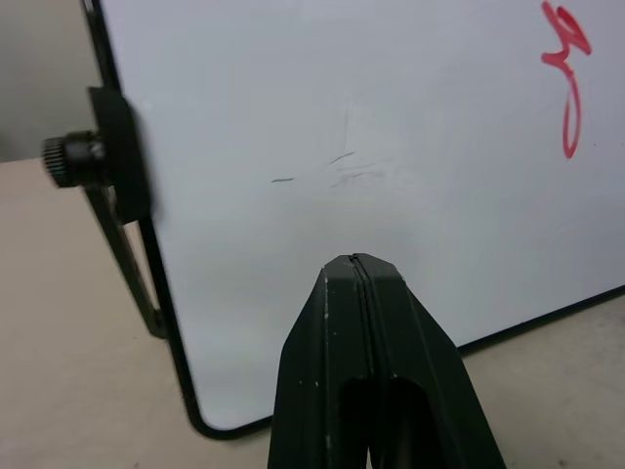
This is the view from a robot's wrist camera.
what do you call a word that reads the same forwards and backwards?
a palindrome
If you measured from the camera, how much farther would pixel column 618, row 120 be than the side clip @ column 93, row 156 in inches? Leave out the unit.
2.6
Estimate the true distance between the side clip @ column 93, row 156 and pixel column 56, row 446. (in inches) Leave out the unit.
4.8
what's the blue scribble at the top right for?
the scribble at the top right is actually red, and it's not clear what it's for.
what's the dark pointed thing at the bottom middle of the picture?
the gripper's closed fingers
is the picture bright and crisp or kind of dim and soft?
kind of dim and soft
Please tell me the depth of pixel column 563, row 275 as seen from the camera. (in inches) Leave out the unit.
6.8
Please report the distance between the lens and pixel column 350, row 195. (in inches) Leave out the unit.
5.2
